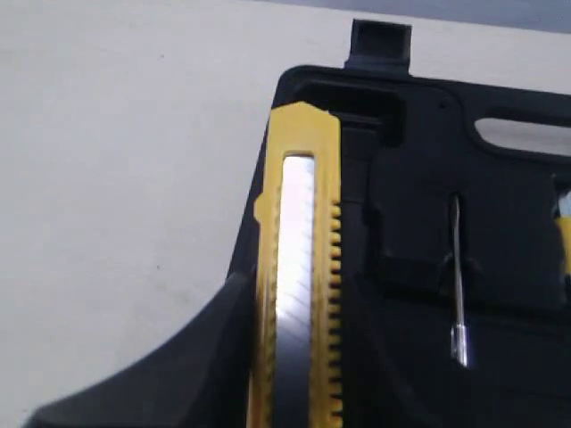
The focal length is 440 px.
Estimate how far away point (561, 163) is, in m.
0.186
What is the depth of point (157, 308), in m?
0.187
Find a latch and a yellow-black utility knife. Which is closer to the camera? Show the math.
Latch: pixel (382, 40), depth ≈ 23.0 cm
Yellow-black utility knife: pixel (299, 267), depth ≈ 11.4 cm
Compare the depths: 11.4 < 23.0
Answer: yellow-black utility knife
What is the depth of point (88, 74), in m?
0.267
